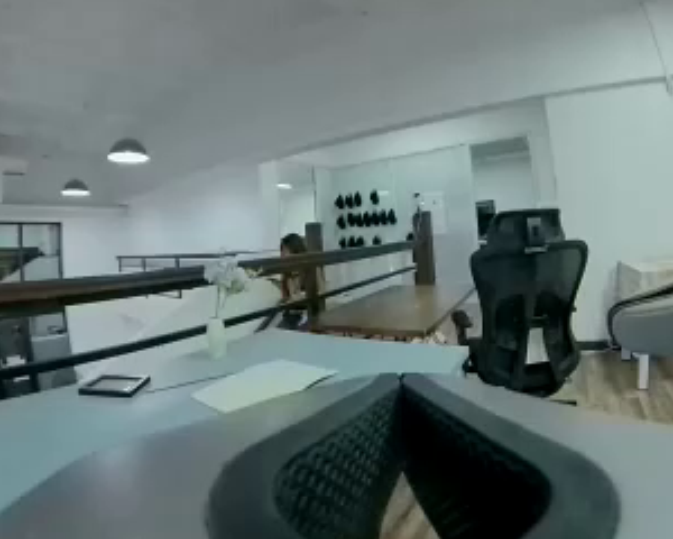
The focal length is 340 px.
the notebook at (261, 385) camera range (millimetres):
825
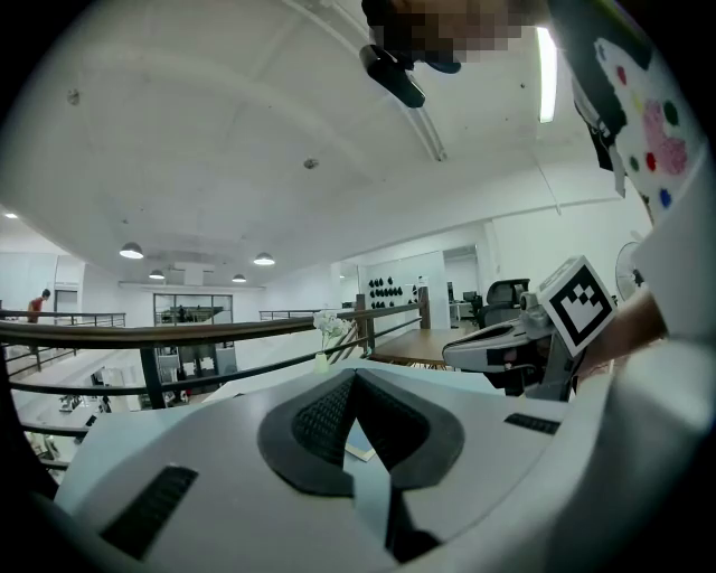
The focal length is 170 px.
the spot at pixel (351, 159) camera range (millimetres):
2455
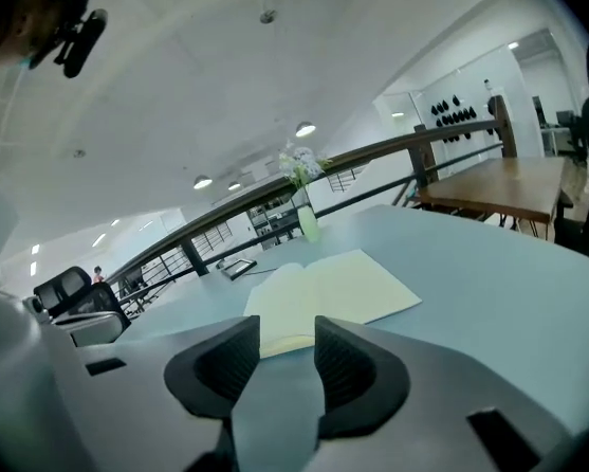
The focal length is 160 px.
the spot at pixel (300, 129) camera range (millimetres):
3367
